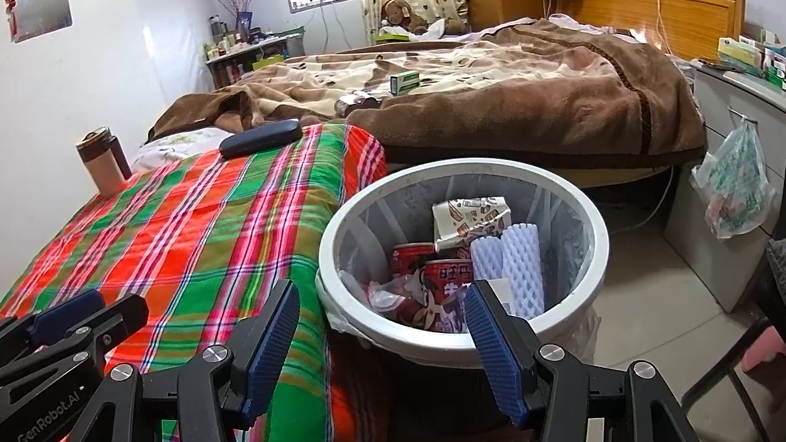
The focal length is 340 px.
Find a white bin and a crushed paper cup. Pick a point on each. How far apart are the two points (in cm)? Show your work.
White bin: pixel (388, 214), depth: about 36.2 cm
Crushed paper cup: pixel (461, 222), depth: about 34.8 cm
Gap in the image plane: about 7.7 cm
Depth gap = 36.2 - 34.8 = 1.4 cm
Distance = sqrt(gap in the image plane^2 + depth gap^2) = sqrt(7.7^2 + 1.4^2) = 7.8 cm
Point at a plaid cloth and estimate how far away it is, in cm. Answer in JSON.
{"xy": [202, 234], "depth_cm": 33.4}
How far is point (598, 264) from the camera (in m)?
0.20
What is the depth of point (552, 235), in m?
0.31
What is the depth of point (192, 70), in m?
2.07
